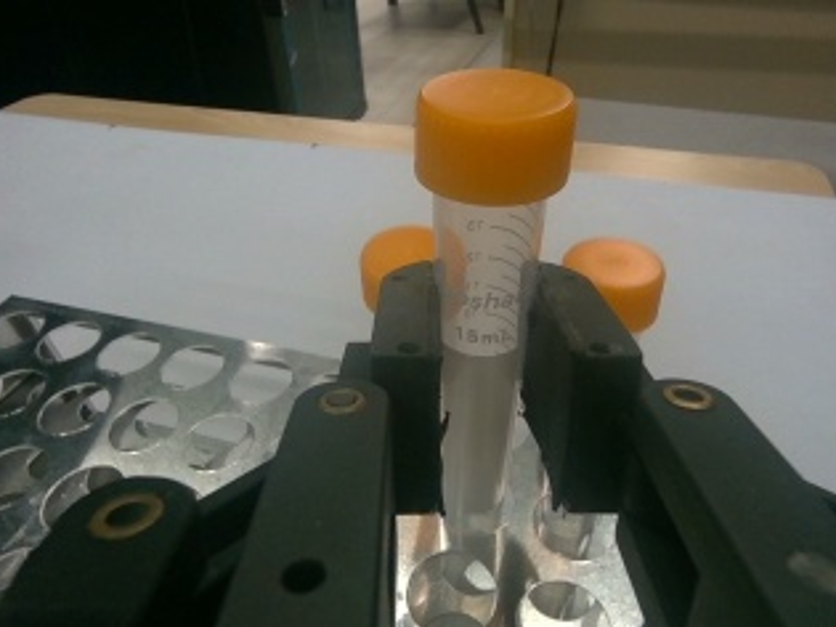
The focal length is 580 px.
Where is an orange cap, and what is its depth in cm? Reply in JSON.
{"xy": [622, 267], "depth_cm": 11.6}
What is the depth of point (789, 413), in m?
0.251
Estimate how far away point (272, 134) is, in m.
0.539
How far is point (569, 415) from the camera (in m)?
0.078
